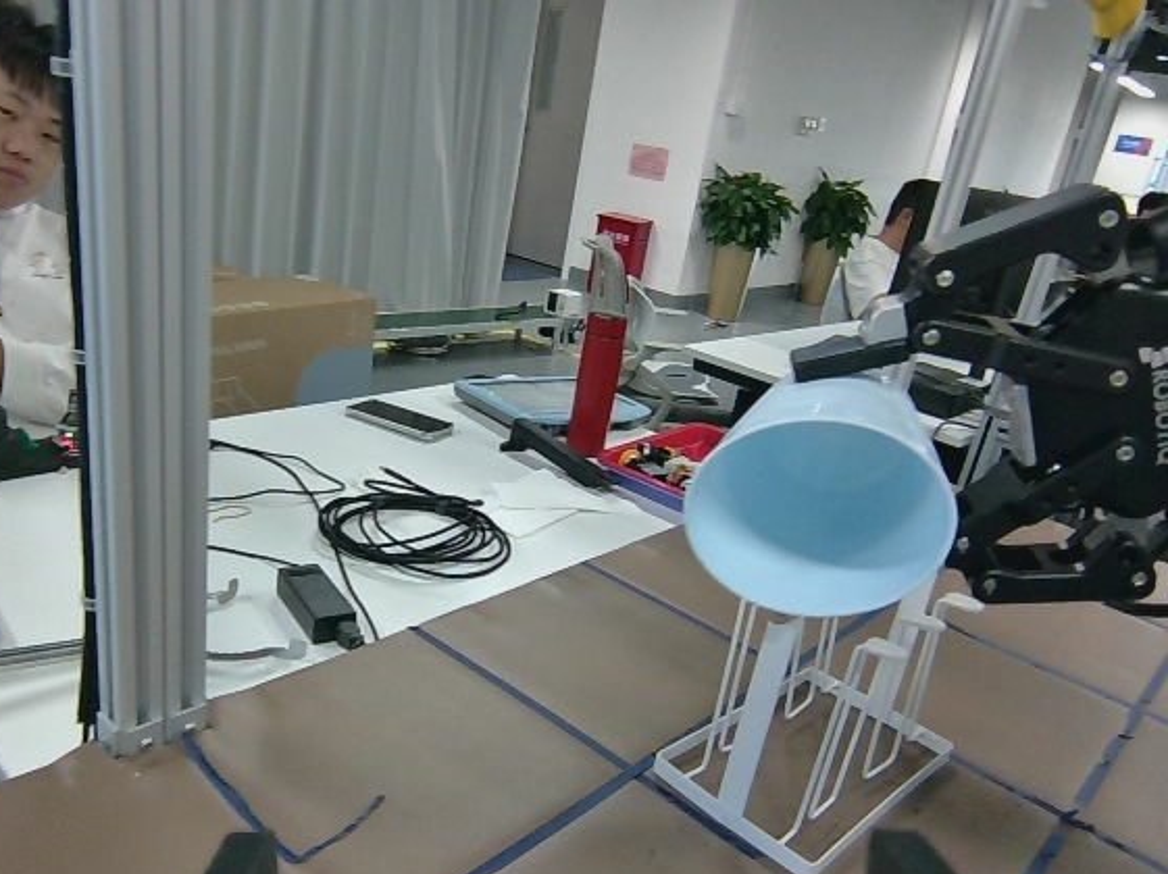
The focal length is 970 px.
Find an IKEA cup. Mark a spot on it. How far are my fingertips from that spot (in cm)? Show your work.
Where the fingertips would meet: at (581, 849), depth: about 16.0 cm
IKEA cup: at (819, 510), depth: about 38.7 cm
Forward = object depth - fingertip depth = 38.7 - 16.0 = 22.7 cm
Right of the fingertips: about 11.3 cm
Down from the fingertips: about -5.4 cm
Distance = sqrt(forward^2 + right^2 + down^2) = sqrt(22.7^2 + 11.3^2 + (-5.4)^2) = 25.9 cm
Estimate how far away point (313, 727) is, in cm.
68.9
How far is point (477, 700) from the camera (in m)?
0.752
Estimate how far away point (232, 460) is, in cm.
128.8
